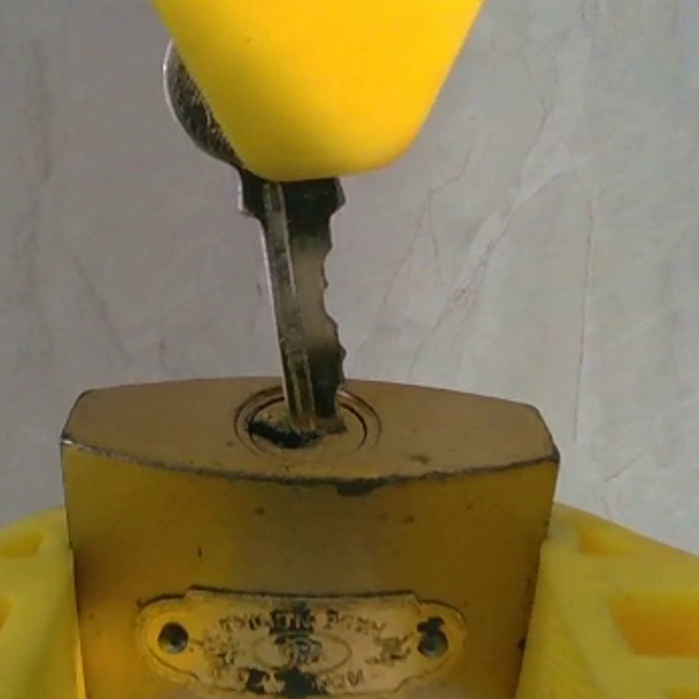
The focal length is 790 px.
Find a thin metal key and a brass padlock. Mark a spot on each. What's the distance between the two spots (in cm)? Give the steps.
Thin metal key: pixel (295, 210), depth ~ 7.4 cm
Brass padlock: pixel (335, 583), depth ~ 7.2 cm
Gap across the image ~ 3.4 cm
Depth gap = 7.4 - 7.2 = 0.2 cm
Total distance = sqrt(gap across the image**2 + depth gap**2) = sqrt(3.4**2 + 0.2**2) = 3.4 cm
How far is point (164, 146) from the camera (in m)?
0.404
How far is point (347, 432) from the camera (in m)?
0.076
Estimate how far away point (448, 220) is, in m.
0.351
